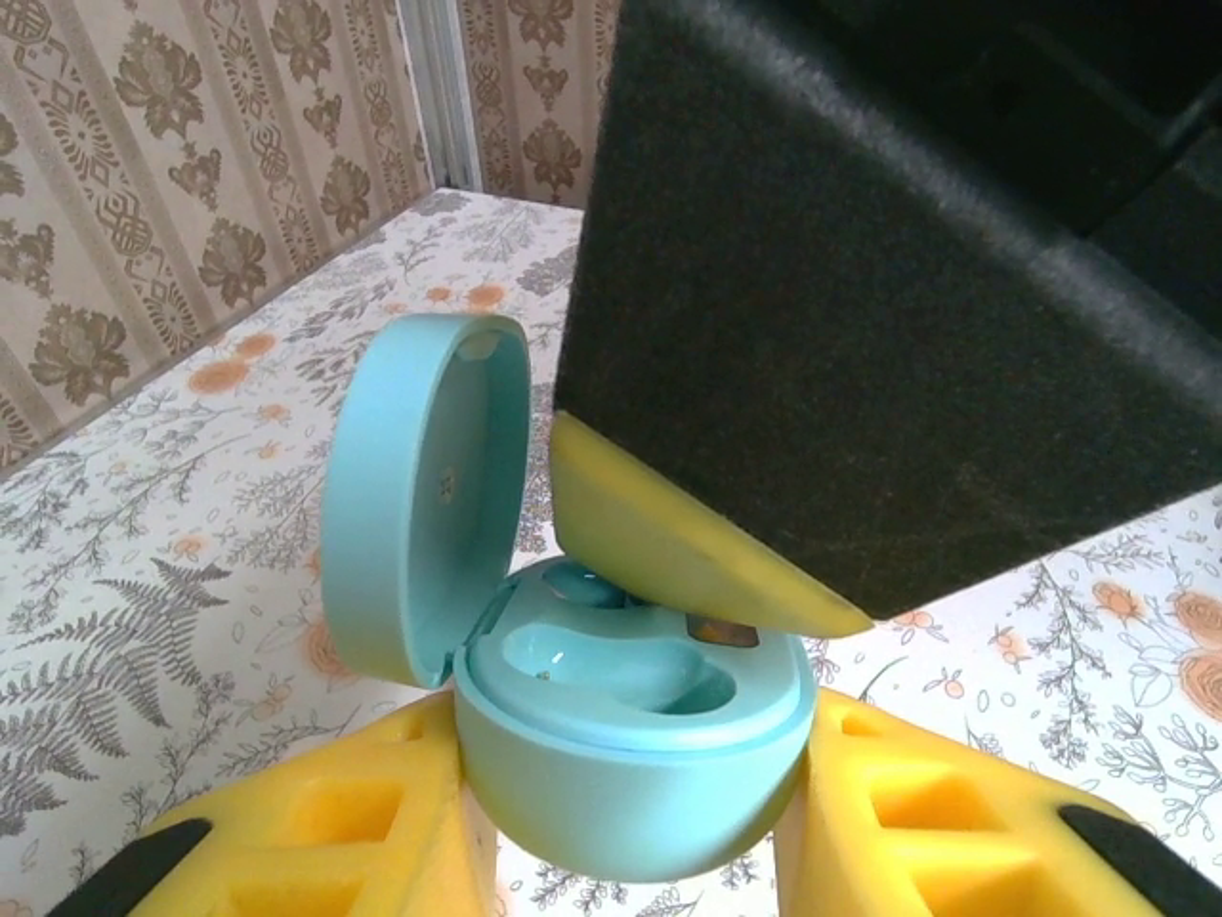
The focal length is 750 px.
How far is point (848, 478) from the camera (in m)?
0.062
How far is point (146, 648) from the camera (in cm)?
35.6
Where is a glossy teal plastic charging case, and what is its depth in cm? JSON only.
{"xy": [634, 734], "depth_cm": 6.5}
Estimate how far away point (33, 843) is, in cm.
29.0
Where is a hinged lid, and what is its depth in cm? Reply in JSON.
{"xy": [434, 562], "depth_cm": 9.0}
